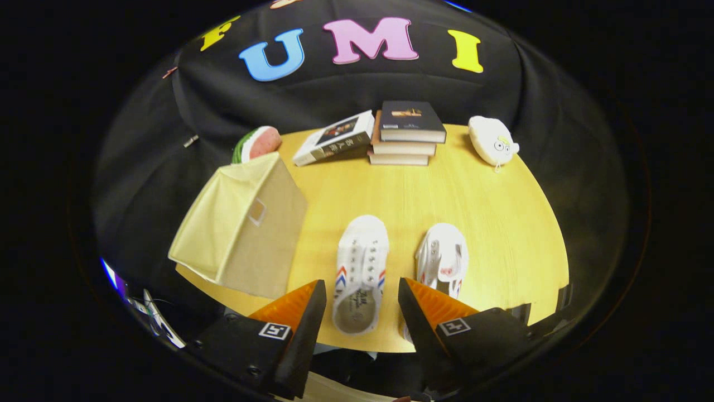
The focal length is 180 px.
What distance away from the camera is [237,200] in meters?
0.40

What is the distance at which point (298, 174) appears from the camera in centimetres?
54.3

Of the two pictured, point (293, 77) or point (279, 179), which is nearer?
point (279, 179)

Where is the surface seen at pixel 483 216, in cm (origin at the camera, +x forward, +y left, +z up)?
(34.2, -26.9, -2.1)

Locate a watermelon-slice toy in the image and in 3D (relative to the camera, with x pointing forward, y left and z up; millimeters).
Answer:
(256,144), at (551, 383, 267)

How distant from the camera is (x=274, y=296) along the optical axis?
10.48 inches

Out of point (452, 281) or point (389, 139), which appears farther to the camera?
point (389, 139)

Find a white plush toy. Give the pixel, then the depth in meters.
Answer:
[492, 140], 0.391 meters

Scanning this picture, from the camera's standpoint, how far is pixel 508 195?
1.188ft

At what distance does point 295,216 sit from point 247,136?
1.591 ft

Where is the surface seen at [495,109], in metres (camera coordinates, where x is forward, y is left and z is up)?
(0.605, -0.678, 0.574)

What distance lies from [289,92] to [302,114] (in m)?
0.14

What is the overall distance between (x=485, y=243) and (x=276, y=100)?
99.9 cm

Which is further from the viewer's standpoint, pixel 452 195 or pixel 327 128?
pixel 327 128

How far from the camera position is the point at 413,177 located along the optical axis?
45.7 cm

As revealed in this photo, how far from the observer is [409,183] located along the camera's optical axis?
1.452 ft

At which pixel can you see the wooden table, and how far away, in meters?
(491,223), 0.327 meters

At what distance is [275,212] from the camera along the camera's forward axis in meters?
0.30

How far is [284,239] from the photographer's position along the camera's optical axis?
1.069ft

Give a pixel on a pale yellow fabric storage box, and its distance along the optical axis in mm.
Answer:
(245, 226), 220 mm

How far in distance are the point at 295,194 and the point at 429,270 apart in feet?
1.02
